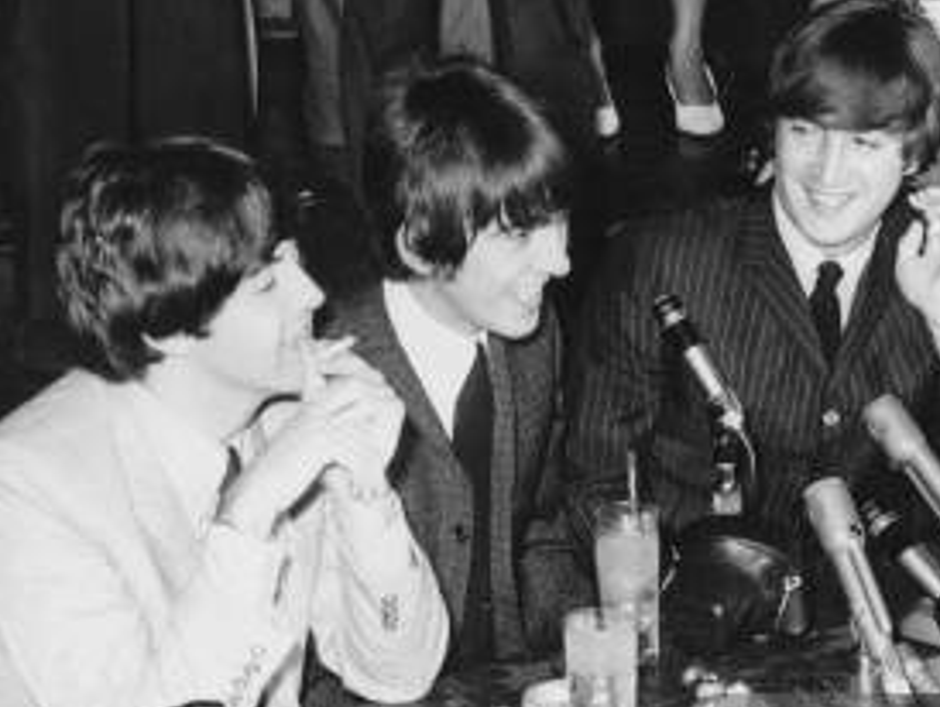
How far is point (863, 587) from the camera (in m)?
2.32
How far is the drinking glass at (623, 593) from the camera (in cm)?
247.1
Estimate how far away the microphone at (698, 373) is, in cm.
272.1
